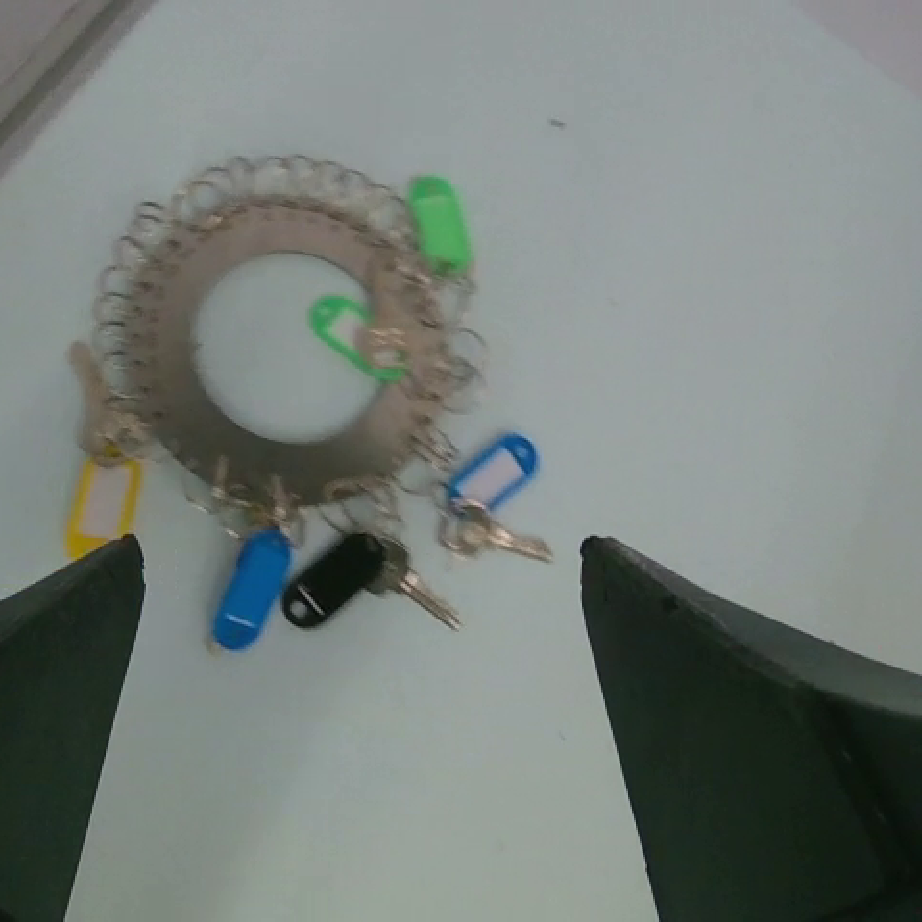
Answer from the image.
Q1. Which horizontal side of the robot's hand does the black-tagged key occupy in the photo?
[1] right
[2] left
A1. [2]

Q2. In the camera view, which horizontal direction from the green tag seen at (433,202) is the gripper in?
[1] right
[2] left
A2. [2]

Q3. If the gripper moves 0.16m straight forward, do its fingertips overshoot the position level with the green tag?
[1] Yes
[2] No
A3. [2]

